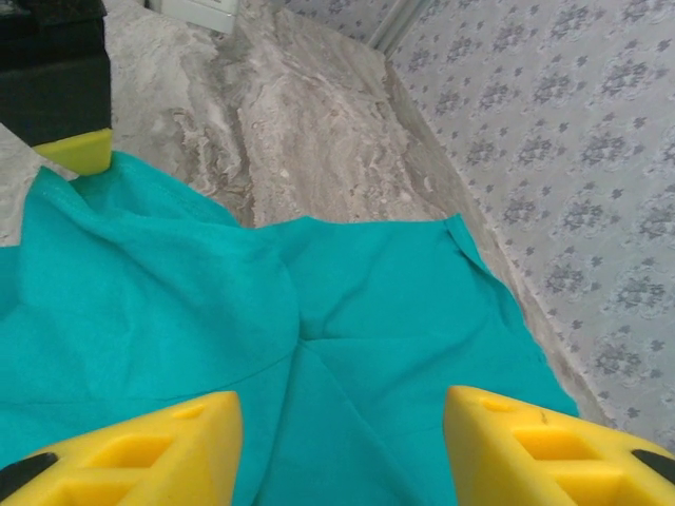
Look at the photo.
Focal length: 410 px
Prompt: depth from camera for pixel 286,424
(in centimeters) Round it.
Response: 24

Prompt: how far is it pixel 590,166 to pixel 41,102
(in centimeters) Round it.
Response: 58

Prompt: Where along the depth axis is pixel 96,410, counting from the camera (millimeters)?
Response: 182

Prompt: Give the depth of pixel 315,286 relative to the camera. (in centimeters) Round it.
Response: 32

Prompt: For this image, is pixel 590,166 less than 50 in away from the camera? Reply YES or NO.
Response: YES

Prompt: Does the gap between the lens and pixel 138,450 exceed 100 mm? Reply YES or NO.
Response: NO

